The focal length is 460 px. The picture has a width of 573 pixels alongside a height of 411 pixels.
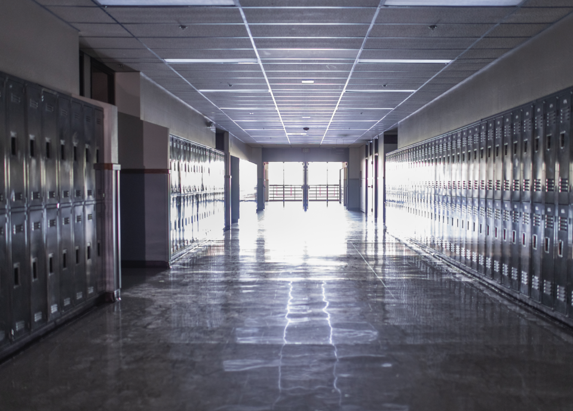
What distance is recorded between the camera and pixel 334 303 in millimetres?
5145

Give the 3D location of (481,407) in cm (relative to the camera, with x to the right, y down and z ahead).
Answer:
(116, 120, 276)

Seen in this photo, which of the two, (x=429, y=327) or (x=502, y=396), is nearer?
(x=502, y=396)

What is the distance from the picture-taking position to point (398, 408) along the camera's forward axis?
108 inches

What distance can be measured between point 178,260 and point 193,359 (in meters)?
4.71

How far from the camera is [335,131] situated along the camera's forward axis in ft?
49.9

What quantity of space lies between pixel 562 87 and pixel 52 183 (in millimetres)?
4977

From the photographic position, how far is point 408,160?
10875mm

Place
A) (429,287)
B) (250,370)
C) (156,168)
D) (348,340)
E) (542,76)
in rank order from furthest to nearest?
(156,168)
(429,287)
(542,76)
(348,340)
(250,370)

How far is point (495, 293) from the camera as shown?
18.5 ft

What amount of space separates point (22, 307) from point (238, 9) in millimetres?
3314

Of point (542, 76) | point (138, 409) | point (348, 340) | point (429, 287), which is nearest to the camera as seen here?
point (138, 409)

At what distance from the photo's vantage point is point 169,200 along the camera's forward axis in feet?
24.8

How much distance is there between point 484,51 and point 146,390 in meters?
5.37

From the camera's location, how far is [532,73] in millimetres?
5215

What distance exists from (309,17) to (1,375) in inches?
161

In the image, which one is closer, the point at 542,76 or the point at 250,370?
the point at 250,370

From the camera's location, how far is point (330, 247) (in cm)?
952

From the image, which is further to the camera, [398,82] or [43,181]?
[398,82]

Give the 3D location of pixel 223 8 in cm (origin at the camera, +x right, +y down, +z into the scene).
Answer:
(-61, -191, 448)

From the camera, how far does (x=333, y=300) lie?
17.3ft

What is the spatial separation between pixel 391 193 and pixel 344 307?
858 cm

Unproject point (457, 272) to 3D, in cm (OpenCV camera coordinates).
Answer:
(258, 101, 700)
